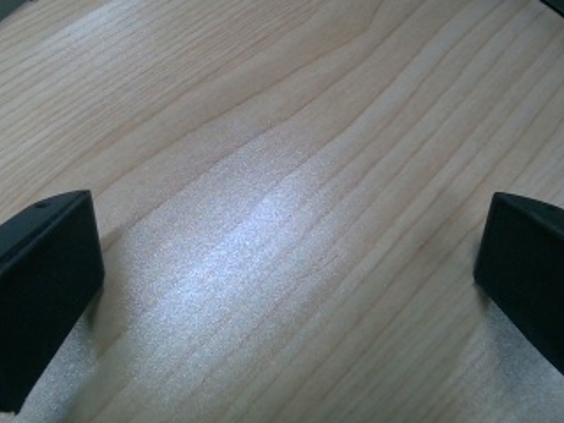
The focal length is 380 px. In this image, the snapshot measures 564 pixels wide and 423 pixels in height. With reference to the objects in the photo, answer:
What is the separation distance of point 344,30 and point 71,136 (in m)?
0.094

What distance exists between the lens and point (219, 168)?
0.107 meters

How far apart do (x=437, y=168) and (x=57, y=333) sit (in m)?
0.103

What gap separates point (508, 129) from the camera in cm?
11.9

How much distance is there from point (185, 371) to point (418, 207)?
0.073m

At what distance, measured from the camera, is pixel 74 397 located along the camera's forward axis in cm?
8.3

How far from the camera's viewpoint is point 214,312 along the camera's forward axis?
92 mm

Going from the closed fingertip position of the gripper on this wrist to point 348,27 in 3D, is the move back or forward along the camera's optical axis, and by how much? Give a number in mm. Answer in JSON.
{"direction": "forward", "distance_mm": 20}

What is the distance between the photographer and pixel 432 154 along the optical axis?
0.113m

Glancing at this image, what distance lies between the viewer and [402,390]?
0.290 ft

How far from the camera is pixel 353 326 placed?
0.093 m

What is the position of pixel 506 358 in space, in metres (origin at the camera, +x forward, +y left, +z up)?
(0.093, -0.053, -0.035)

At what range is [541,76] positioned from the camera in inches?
5.03

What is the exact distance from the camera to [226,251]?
98 mm

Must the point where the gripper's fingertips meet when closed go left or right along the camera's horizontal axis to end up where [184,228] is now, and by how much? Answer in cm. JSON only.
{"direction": "left", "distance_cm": 3.0}

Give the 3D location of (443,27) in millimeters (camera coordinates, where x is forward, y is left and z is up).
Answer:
(134, -56, 64)

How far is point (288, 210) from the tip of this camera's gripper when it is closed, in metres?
0.009

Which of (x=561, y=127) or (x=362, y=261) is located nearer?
(x=362, y=261)

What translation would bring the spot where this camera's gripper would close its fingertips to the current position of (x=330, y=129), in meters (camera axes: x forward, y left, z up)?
(0.003, -0.010, 0.026)

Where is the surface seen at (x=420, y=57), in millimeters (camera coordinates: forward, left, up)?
(128, -45, 51)

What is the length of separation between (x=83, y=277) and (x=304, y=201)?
0.057m

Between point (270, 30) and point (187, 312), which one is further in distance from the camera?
point (270, 30)

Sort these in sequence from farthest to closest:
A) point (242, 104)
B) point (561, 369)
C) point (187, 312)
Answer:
point (242, 104) → point (187, 312) → point (561, 369)

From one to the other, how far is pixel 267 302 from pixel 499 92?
0.325 feet

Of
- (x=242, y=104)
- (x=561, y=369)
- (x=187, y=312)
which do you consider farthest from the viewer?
(x=242, y=104)
